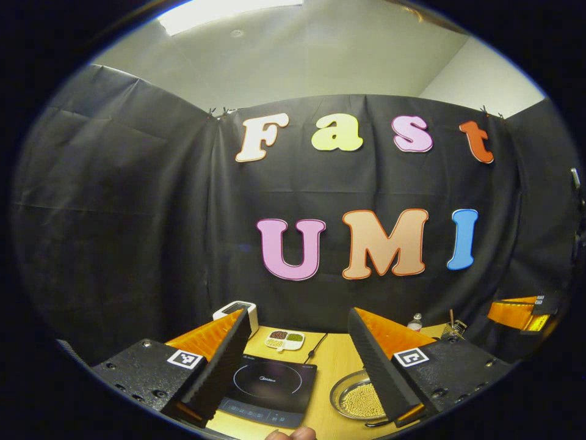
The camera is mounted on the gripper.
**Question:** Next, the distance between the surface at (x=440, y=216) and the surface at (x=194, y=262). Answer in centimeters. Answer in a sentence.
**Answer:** Taking depth into account, the surface at (x=440, y=216) and the surface at (x=194, y=262) are 116.8 cm apart.

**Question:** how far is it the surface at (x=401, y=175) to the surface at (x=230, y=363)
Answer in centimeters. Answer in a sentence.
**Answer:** The real-world distance between the surface at (x=401, y=175) and the surface at (x=230, y=363) is approximately 81.4 cm.

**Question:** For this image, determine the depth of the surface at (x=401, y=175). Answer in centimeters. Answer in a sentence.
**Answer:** The depth of the surface at (x=401, y=175) is 67.5 cm.

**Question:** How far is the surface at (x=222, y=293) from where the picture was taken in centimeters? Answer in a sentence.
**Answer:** The distance from the camera to the surface at (x=222, y=293) is 88.5 cm.

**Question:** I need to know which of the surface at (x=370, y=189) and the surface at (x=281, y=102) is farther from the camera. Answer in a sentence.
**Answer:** Checking the surface at (x=370, y=189) against the surface at (x=281, y=102), the farther from the camera turns out to be the surface at (x=281, y=102).

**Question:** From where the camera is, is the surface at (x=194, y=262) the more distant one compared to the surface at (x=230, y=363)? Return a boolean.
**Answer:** true

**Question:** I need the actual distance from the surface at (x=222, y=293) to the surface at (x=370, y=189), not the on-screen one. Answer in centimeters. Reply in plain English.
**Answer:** Straight-line distance, the surface at (x=222, y=293) to the surface at (x=370, y=189): 88.1 cm.

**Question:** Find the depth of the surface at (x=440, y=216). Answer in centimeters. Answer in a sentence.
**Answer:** The surface at (x=440, y=216) appears at a camera distance of 63.1 cm.

